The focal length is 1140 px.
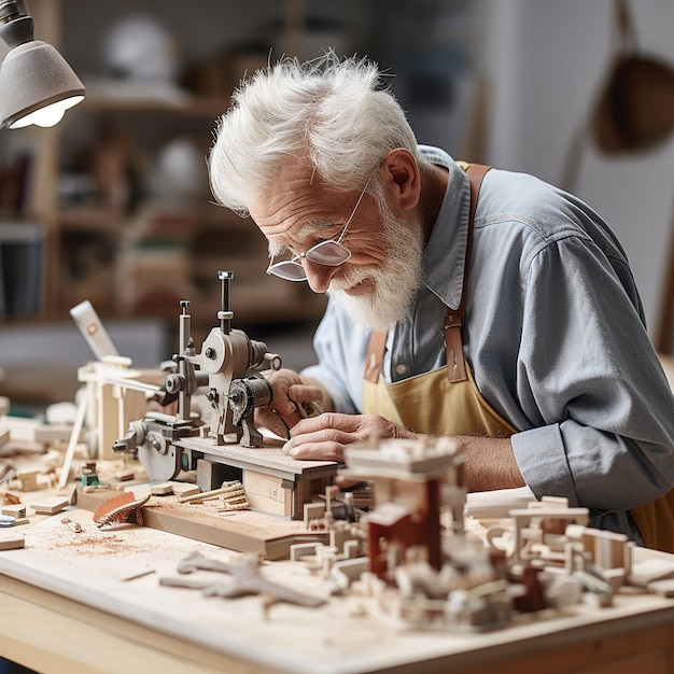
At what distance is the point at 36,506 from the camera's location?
2.45 metres

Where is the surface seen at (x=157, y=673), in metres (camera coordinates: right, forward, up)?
(-0.28, 1.78, -0.53)

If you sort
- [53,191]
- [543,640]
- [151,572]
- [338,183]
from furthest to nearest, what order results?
[53,191], [338,183], [151,572], [543,640]

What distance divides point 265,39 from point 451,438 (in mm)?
4622

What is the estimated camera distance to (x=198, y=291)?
628 cm

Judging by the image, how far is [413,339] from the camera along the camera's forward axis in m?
2.71

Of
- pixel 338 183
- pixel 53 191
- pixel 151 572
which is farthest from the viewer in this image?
pixel 53 191

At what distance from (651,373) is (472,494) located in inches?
18.8

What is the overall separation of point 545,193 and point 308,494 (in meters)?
0.92

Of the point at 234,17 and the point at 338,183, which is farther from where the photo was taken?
the point at 234,17

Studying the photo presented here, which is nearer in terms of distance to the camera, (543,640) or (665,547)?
(543,640)

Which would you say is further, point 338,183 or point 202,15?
point 202,15

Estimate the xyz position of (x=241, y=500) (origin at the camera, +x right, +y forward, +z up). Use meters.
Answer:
(-0.20, 2.36, -0.34)

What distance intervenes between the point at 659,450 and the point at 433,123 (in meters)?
4.94

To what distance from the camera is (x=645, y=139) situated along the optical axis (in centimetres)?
578

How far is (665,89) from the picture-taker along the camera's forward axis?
18.5ft

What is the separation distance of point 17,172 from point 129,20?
3.41ft

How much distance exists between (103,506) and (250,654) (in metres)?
0.87

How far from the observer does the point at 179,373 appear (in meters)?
2.57

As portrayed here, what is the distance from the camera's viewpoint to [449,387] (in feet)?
8.64

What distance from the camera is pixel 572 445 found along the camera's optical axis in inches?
91.8

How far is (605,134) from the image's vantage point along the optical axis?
6012 mm

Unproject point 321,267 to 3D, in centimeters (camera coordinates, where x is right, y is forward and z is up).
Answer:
(-4, 257, 16)
